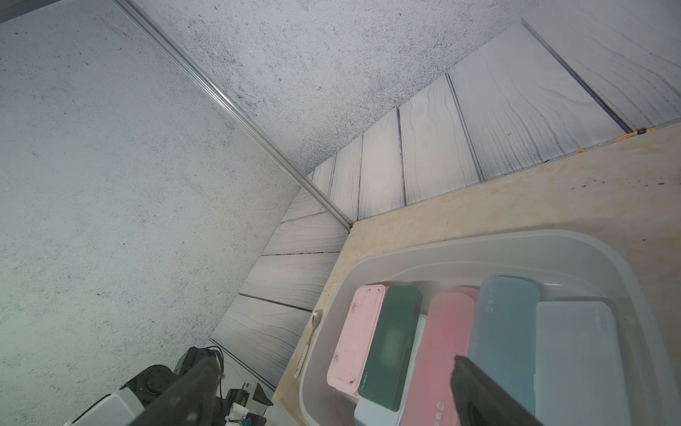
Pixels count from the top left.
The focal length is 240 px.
the surface at (61, 45) distance from the surface at (121, 131)	195 millimeters
the surface at (121, 131) depth value	589 millimeters
Euclidean the surface at (141, 96)–the surface at (229, 247)	435 millimeters
lens-to-surface at (164, 61) distance	666 millimeters
lens-to-surface at (435, 376) distance	345 millimeters
the surface at (141, 96) depth (from camera)	624 millimeters
the surface at (153, 64) range from camera	649 millimeters
the surface at (229, 247) camera distance	716 millimeters
